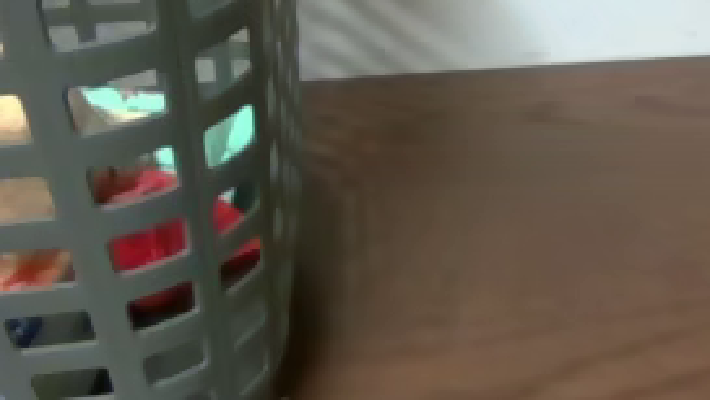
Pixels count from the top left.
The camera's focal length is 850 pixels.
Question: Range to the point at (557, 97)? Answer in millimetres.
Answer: 569 mm

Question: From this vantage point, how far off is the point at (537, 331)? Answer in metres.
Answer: 0.370 m

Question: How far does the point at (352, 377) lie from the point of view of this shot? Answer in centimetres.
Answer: 35.9 cm

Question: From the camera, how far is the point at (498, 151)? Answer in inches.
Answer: 20.2 in

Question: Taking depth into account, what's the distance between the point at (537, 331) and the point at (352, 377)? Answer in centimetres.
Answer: 8.4 cm

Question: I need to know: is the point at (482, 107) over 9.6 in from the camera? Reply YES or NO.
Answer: YES

